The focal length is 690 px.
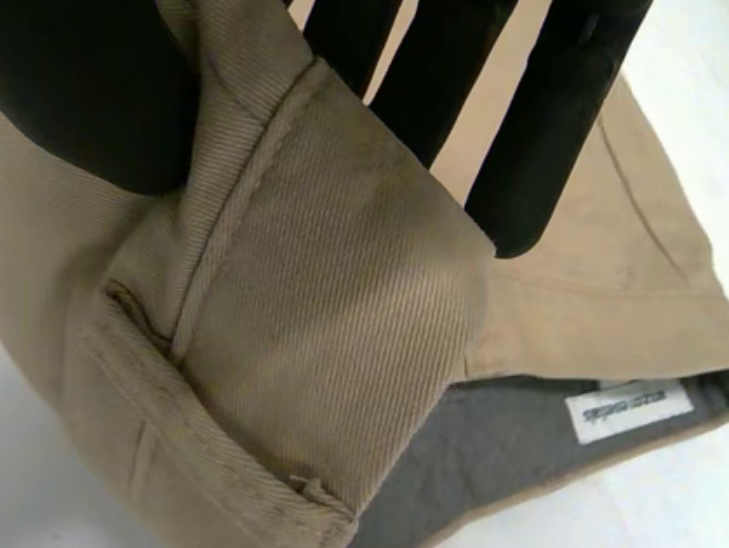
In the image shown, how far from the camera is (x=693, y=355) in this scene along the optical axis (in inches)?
12.35

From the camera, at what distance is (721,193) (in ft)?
1.384

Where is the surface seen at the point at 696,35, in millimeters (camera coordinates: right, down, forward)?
(235, -170, 501)

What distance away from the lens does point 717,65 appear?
497 millimetres

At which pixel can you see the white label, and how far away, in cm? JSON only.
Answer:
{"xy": [632, 411], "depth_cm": 29.4}

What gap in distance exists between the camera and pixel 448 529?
23.0 cm

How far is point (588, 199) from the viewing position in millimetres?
331

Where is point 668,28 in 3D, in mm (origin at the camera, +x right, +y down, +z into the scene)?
(207, -168, 481)

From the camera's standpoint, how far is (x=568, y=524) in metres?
0.259

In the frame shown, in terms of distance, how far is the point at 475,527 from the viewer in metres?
0.241

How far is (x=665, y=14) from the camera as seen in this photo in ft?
1.600
